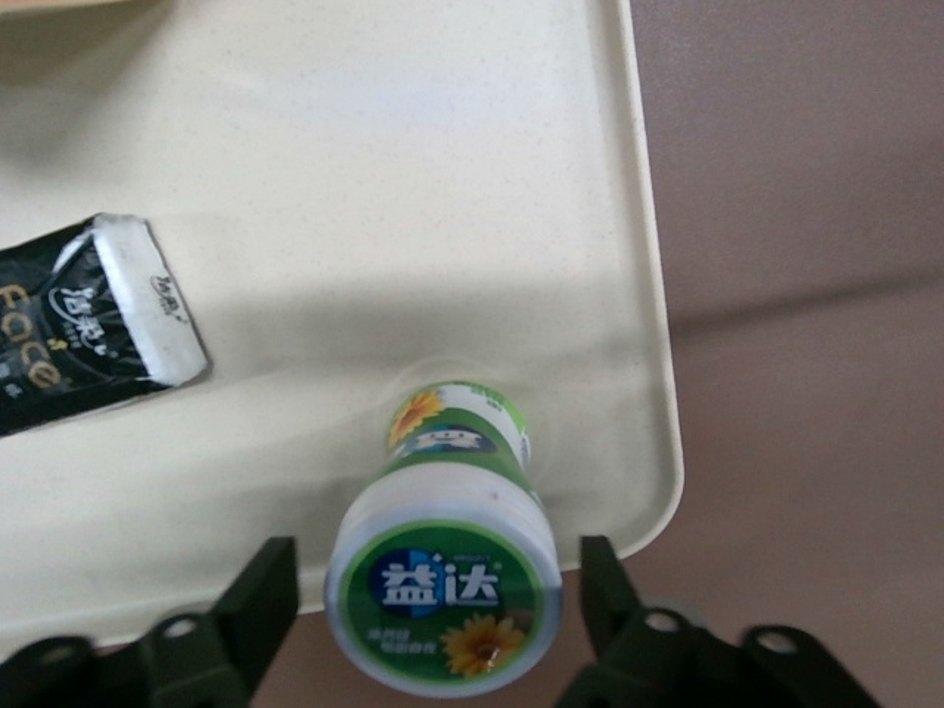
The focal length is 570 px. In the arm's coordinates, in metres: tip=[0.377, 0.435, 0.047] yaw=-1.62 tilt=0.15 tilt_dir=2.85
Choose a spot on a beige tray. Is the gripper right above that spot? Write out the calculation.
Beige tray: at (443, 221)
Spot straight below the gripper: (442, 550)
Error right in the image ≈ -0.002 m
Error up in the image ≈ 0.085 m
Image right, in the arm's axes = (cos(yaw), sin(yaw)) = (cos(-1.62), sin(-1.62)) = (-0.049, -0.999)
Image up, in the arm's axes = (-sin(yaw), cos(yaw)) = (0.999, -0.049)
Move = error right × image right + error up × image up = -0.002 × (-0.049, -0.999) + 0.085 × (0.999, -0.049) = (0.085, -0.002) m
Goal = tip + move = (0.377, 0.435) + (0.085, -0.002) = (0.462, 0.433) m
Length of the move = √(0.085² + (-0.002)²) = 0.085 m
Lined up (within 0.02 m)? 0.085 ≥ 0.02, so no
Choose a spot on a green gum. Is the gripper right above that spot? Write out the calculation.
Green gum: at (443, 568)
Spot straight below the gripper: (442, 550)
Error right in the image ≈ 0.004 m
Error up in the image ≈ 0.016 m, ignoring height (the point only appears below the landing spot because of the viewpoint)
Image right, in the arm's axes = (cos(yaw), sin(yaw)) = (cos(-1.62), sin(-1.62)) = (-0.049, -0.999)
Image up, in the arm's axes = (-sin(yaw), cos(yaw)) = (0.999, -0.049)
Move = error right × image right + error up × image up = 0.004 × (-0.049, -0.999) + 0.016 × (0.999, -0.049) = (0.016, -0.005) m
Goal = tip + move = (0.377, 0.435) + (0.016, -0.005) = (0.393, 0.430) m
Length of the move = √(0.016² + (-0.005)²) = 0.017 m
Lined up (within 0.02 m)? 0.017 < 0.02, so yes
